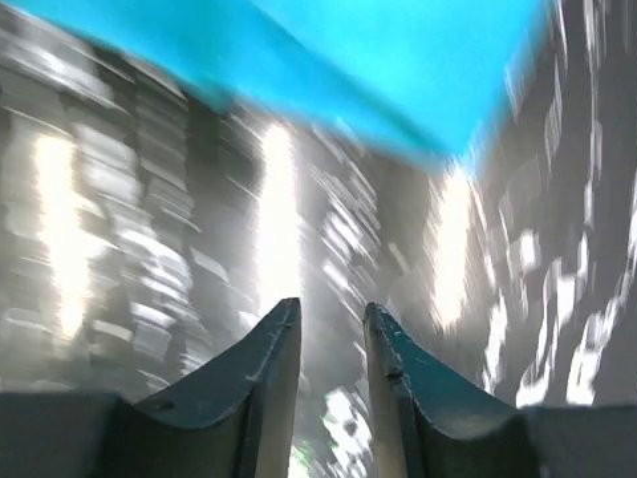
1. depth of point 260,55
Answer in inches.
9.0 in
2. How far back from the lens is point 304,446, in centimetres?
31.1 cm
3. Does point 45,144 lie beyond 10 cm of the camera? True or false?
true
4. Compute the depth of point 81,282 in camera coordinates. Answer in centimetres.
25.1 cm
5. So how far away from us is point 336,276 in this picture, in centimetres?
28.0 cm
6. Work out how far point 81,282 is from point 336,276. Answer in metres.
0.127 m
